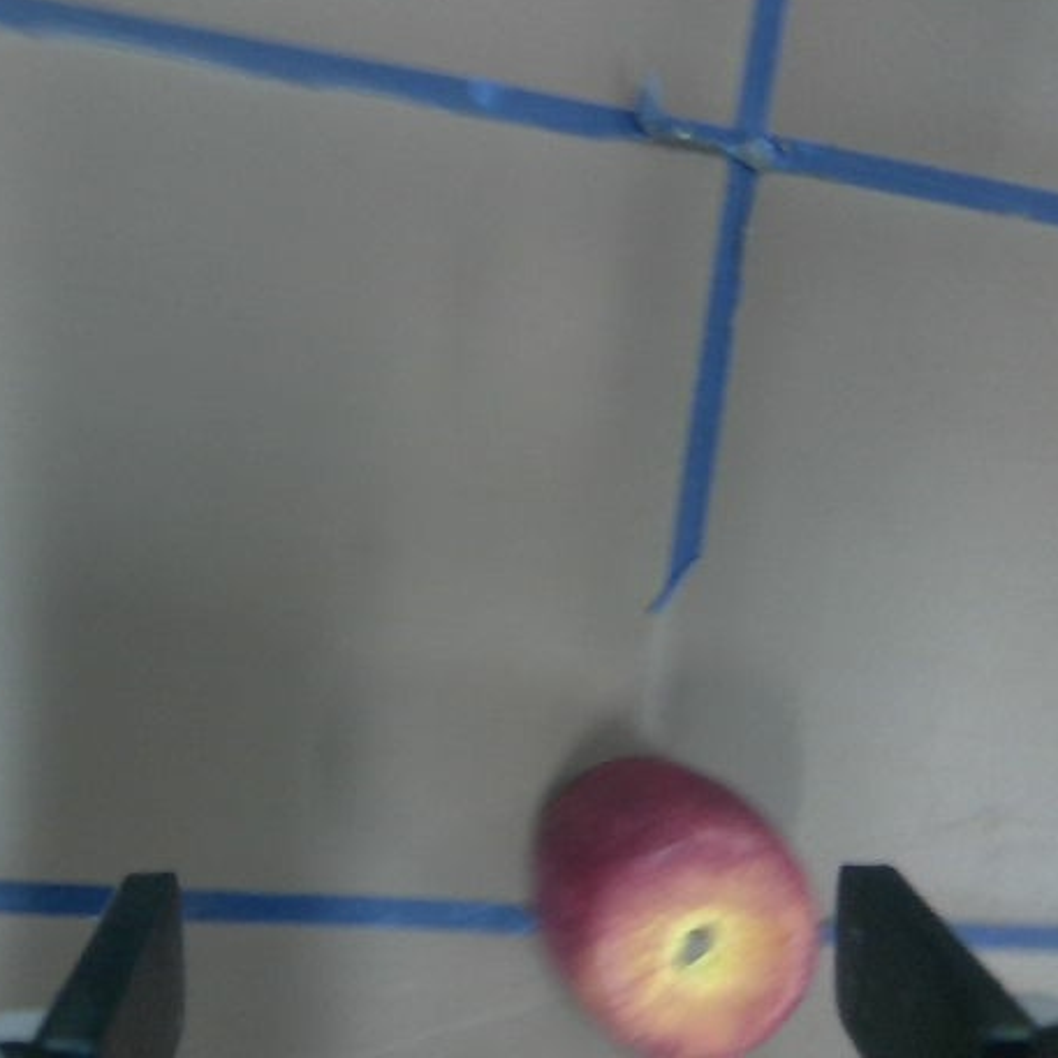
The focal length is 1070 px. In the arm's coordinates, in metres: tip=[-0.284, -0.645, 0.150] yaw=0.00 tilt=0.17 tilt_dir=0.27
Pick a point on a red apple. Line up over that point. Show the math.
Red apple: pixel (677, 917)
Where the gripper would land: (379, 668)
Error right in the image ~ 0.067 m
Error up in the image ~ -0.054 m
Image right, in the arm's axes = (cos(yaw), sin(yaw)) = (cos(0.00), sin(0.00)) = (1.000, 0.000)
Image up, in the arm's axes = (-sin(yaw), cos(yaw)) = (0.000, 1.000)
Move = error right * image right + error up * image up = 0.067 * (1.000, 0.000) + (-0.054) * (0.000, 1.000) = (0.067, -0.054) m
Goal = tip + move = (-0.284, -0.645) + (0.067, -0.054) = (-0.217, -0.699) m
Distance to move = sqrt(0.067**2 + (-0.054)**2) = 0.086 m
Already lined up (within 0.02 m)? 0.086 >= 0.02, so no
